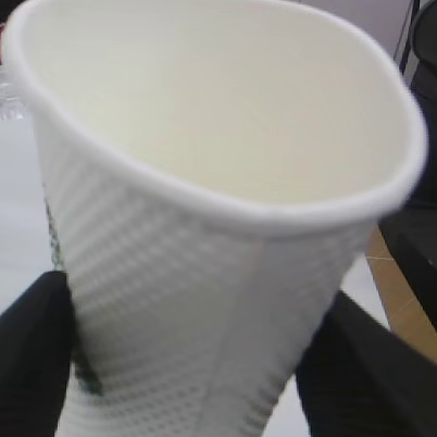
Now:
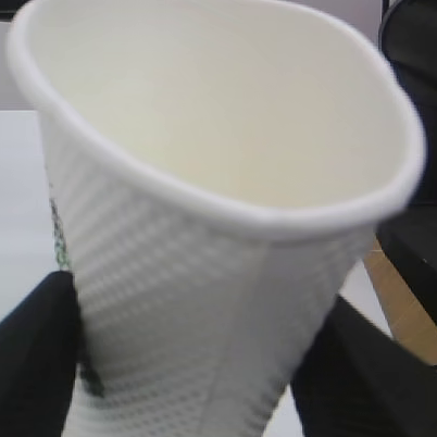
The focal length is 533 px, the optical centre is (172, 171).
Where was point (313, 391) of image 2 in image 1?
on the gripper
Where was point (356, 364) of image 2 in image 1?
on the gripper
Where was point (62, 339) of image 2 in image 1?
on the gripper
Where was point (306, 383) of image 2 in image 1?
on the gripper
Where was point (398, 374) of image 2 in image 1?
on the gripper
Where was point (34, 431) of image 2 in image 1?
on the gripper
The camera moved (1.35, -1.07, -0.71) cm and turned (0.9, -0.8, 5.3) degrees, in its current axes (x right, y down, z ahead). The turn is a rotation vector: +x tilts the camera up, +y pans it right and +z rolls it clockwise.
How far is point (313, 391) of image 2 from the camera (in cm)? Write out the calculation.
In image 1: it moves with the camera, so can't triangulate
Depth ≈ 10.0 cm
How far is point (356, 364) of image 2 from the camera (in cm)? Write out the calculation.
In image 1: it moves with the camera, so can't triangulate
Depth ≈ 8.1 cm
